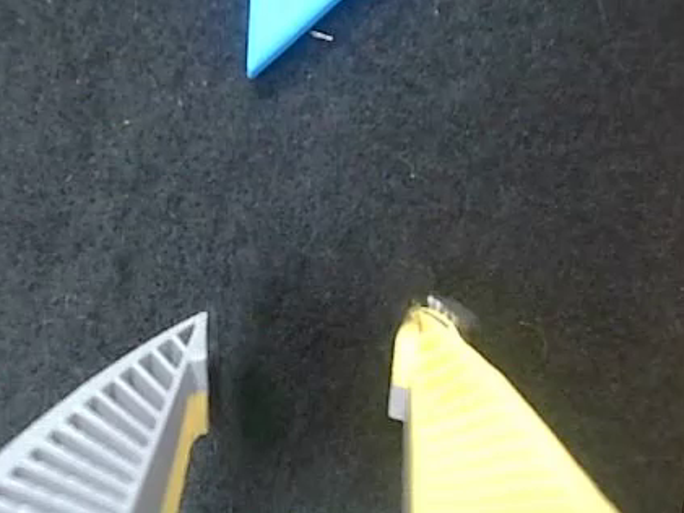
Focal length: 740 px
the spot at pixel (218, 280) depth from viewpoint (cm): 14
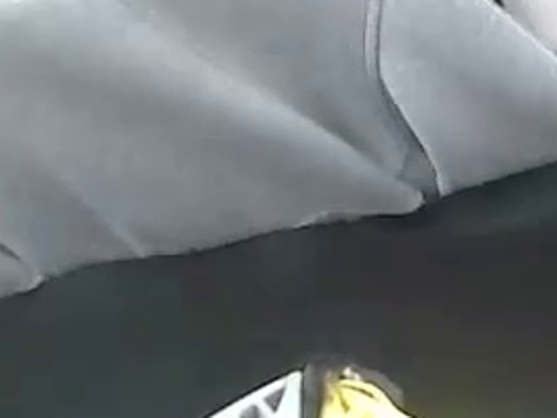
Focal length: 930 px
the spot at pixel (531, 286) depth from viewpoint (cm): 54
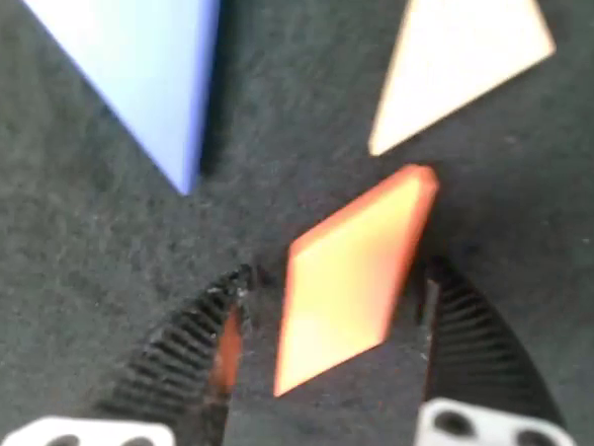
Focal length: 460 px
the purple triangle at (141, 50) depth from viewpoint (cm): 8
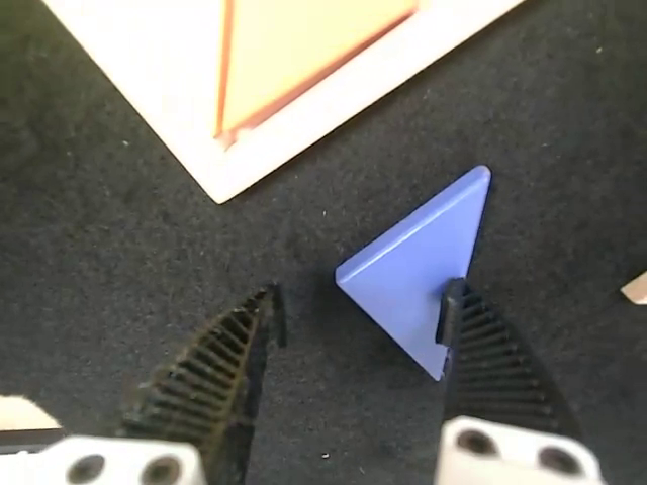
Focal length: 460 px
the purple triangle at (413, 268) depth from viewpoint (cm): 13
